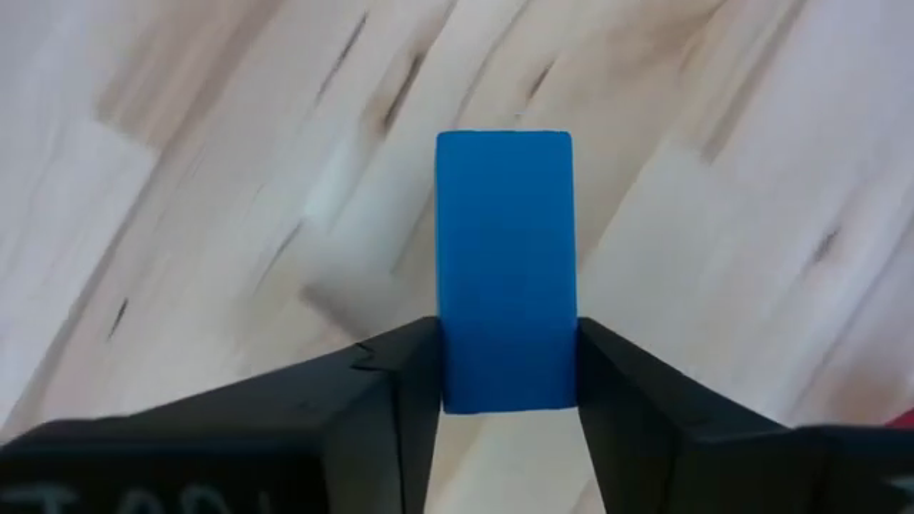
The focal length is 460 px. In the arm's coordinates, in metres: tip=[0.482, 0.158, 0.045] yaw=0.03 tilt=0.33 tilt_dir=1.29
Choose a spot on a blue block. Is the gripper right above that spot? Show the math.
Blue block: pixel (504, 264)
Going straight down, the gripper lands at: (504, 342)
Gap right in the picture ≈ -0.001 m
Gap up in the picture ≈ 0.019 m
Picture right, in the arm's axes = (cos(yaw), sin(yaw)) = (cos(0.03), sin(0.03)) = (1.000, 0.030)
Picture up, in the arm's axes = (-sin(yaw), cos(yaw)) = (-0.030, 1.000)
Move = gap right × picture right + gap up × picture up = -0.001 × (1.000, 0.030) + 0.019 × (-0.030, 1.000) = (-0.002, 0.019) m
Target = tip + move = (0.482, 0.158) + (-0.002, 0.019) = (0.480, 0.177) m
Distance to move = √((-0.002)² + 0.019²) = 0.019 m
Lined up (within 0.02 m)? 0.019 < 0.02, so yes
